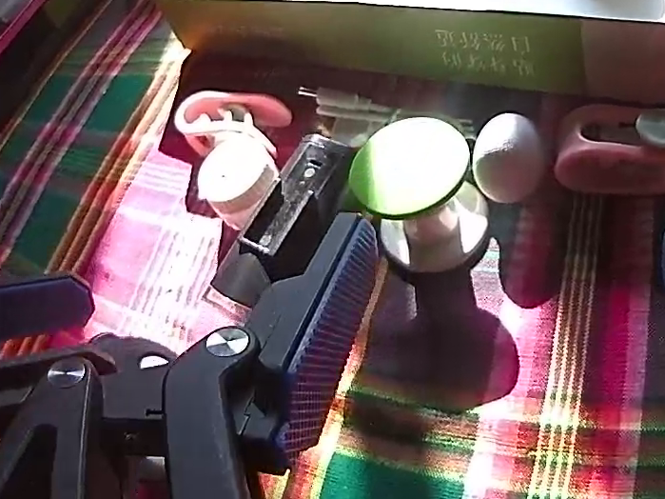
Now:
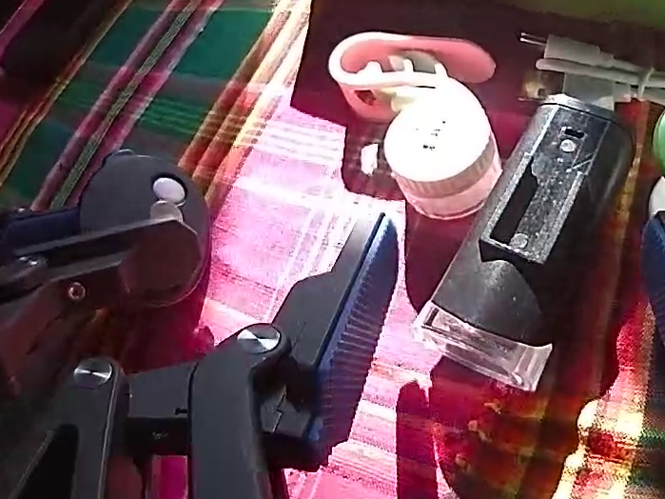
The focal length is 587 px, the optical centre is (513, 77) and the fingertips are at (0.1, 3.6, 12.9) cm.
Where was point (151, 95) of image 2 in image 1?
[67, 146]
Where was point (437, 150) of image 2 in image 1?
[228, 178]
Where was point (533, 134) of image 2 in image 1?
[289, 165]
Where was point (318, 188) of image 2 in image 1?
[169, 211]
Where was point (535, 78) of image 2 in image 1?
[318, 121]
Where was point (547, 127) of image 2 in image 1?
[299, 159]
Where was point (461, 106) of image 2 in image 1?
[252, 145]
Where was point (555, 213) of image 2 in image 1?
[289, 221]
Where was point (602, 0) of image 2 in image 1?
[374, 56]
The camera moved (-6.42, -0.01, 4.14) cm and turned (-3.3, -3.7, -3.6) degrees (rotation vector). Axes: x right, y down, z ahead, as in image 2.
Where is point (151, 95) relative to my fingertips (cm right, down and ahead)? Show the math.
In image 1: (67, 146)
Lens distortion: too large to triangulate
Depth ≈ 20.3 cm
Right of the camera ≈ -14.5 cm
Down from the camera ≈ 0.7 cm
From the fingertips = (right, down, depth) − fingertips = (-14.5, 0.7, 20.3) − (0.1, 3.6, 12.9) = (-14.6, -2.9, 7.4) cm
Between the fingers? no
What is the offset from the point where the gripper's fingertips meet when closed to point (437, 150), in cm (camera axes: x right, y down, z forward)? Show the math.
In image 1: (228, 178)
Lens distortion: too large to triangulate
Depth ≈ 13.9 cm
Right of the camera = (x − centre x) × depth ÷ focal length = (437 − 513) × 13.9 ÷ 587 = -1.8 cm
Down from the camera = (y − centre y) × depth ÷ focal length = (150 − 77) × 13.9 ÷ 587 = 1.7 cm
From the fingertips = (right, down, depth) − fingertips = (-1.8, 1.7, 13.9) − (0.1, 3.6, 12.9) = (-1.9, -1.9, 1.0) cm
Between the fingers? maybe
